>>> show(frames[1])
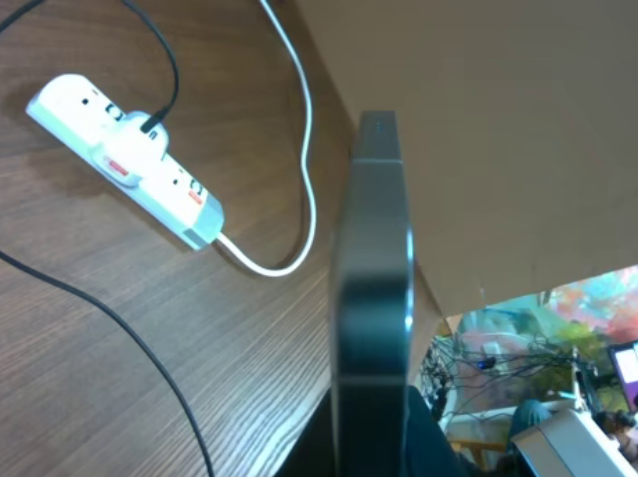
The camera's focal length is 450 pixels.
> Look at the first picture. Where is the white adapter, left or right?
left
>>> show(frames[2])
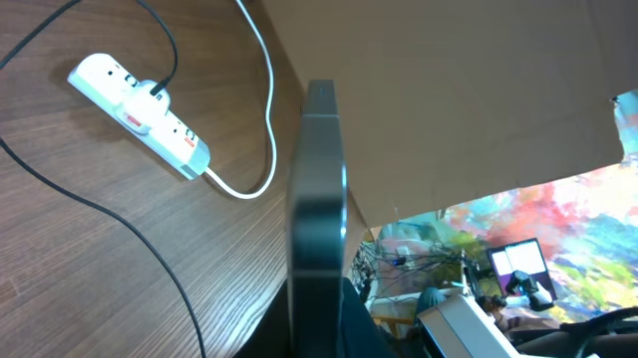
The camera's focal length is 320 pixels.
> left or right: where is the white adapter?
left
